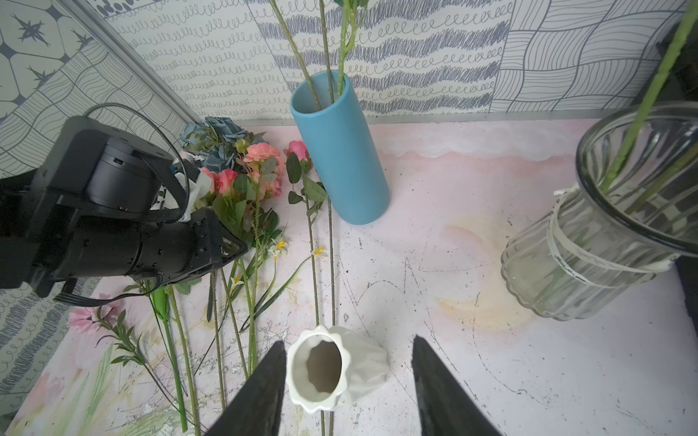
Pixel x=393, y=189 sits 0.436 meters from the camera.
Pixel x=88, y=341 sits 0.480 meters from the camera.
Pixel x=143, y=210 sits 0.216 meters from the camera.
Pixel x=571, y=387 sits 0.261 meters from the camera.
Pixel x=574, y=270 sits 0.201 meters from the camera.
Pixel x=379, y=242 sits 0.398 meters from the camera.
